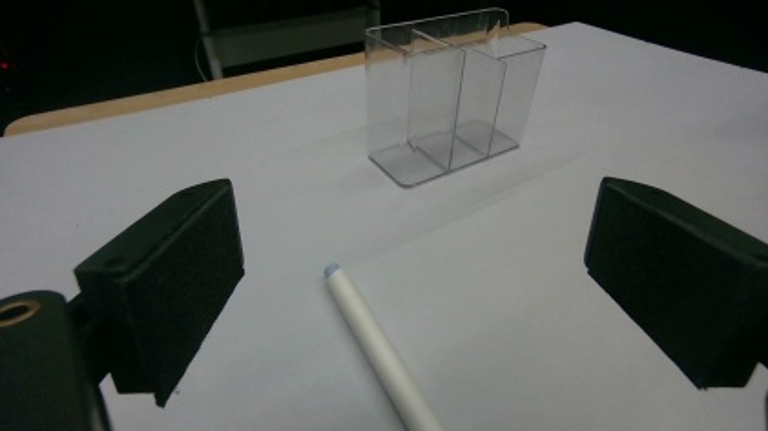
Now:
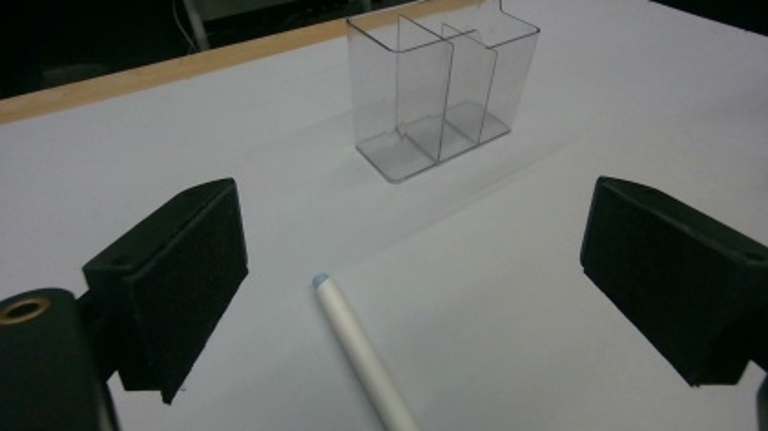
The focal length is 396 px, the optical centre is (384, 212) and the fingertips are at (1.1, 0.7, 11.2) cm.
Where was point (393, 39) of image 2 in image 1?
[406, 48]
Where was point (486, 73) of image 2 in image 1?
[495, 86]
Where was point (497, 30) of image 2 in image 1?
[504, 50]
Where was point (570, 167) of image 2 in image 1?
[578, 178]
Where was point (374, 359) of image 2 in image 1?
[387, 347]
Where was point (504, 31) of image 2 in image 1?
[512, 48]
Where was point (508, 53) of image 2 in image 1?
[516, 66]
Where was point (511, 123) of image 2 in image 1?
[519, 139]
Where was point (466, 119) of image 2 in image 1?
[475, 134]
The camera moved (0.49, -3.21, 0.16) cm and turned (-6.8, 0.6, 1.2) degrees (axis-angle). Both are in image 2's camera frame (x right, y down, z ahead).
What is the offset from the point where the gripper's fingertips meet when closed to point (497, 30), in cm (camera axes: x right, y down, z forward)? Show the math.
Same point in image 1: (504, 50)
Lens distortion: small
With the camera's turn undone = (504, 50) rotated by (6.8, -0.6, -1.2) degrees = (502, -10)
Shift in y = -10 - 30 = -40 px
Pixels from centre = -10 - 212 = -222 px
Depth = (focal length * move down - pixels from centre * move ahead) / shift = (396 * (-3.21) - (-222) * 0.16) / (-40) = (-1271.16 - (-35.52)) / (-40) = -1235.64 / (-40) = 30.9 cm
Right of the camera = (x - centre x) * depth / focal length = (497 - 384) * 30.9 / 396 = 8.8 cm
Down from the camera = (y - centre y) * depth / focal length = (30 - 212) * 30.9 / 396 = -14.2 cm
From the fingertips = (right, down, depth) - fingertips = (8.8, -14.2, 30.9) - (1.1, 0.7, 11.2) = (7.7, -14.9, 19.7) cm
Would the fingertips close on that exact spot? no
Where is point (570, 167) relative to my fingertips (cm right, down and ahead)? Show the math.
Same point in image 1: (578, 178)
Lens distortion: small
With the camera's turn undone = (578, 178) rotated by (6.8, -0.6, -1.2) degrees = (575, 126)
Shift in y = 126 - 167 = -41 px
Pixels from centre = 126 - 212 = -86 px
Depth = (focal length * move down - pixels from centre * move ahead) / shift = (396 * (-3.21) - (-86) * 0.16) / (-41) = (-1271.16 - (-13.76)) / (-41) = -1257.4 / (-41) = 30.7 cm
Right of the camera = (x - centre x) * depth / focal length = (570 - 384) * 30.7 / 396 = 14.4 cm
Down from the camera = (y - centre y) * depth / focal length = (167 - 212) * 30.7 / 396 = -3.5 cm
From the fingertips = (right, down, depth) - fingertips = (14.4, -3.5, 30.7) - (1.1, 0.7, 11.2) = (13.3, -4.2, 19.5) cm
Would the fingertips close on that exact spot? no
